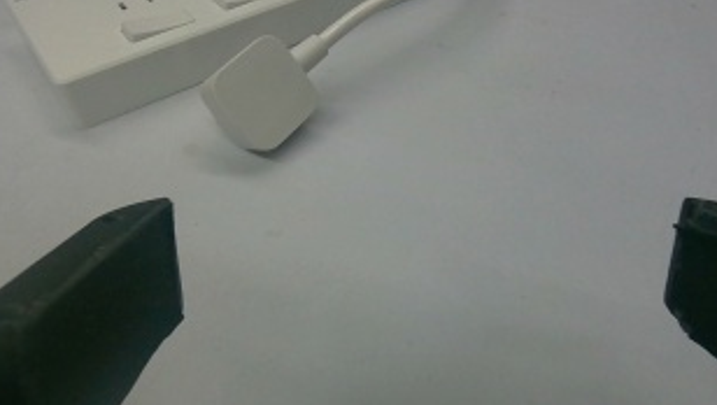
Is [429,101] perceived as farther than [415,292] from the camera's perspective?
Yes

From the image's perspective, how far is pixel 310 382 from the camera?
0.479 feet

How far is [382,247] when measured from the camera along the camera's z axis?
6.94 inches

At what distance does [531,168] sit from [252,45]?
0.389 ft

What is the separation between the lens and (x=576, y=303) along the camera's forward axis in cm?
16.2

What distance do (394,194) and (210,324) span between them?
0.079 m

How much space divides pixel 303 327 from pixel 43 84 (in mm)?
179

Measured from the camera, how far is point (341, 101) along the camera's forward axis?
229mm

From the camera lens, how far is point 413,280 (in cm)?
16.8

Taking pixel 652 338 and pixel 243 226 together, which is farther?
pixel 243 226

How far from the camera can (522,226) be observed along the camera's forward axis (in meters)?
0.182

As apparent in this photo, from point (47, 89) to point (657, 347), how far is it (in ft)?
0.876

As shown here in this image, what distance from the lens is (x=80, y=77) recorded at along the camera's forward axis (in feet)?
0.664

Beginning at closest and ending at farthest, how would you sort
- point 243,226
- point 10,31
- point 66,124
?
1. point 243,226
2. point 66,124
3. point 10,31

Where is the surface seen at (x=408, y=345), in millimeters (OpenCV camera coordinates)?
(15, 43, 153)

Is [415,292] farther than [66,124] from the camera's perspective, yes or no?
No

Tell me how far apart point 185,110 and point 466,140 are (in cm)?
12.4

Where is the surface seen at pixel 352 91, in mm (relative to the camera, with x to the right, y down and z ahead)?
(-2, -51, 233)

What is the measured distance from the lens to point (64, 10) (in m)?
0.234

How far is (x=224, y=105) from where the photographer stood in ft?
0.604

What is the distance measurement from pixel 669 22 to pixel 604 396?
0.230 metres

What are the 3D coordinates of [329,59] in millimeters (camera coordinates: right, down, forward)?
(-14, -71, 249)

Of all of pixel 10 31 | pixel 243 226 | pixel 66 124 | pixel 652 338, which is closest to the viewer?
pixel 652 338
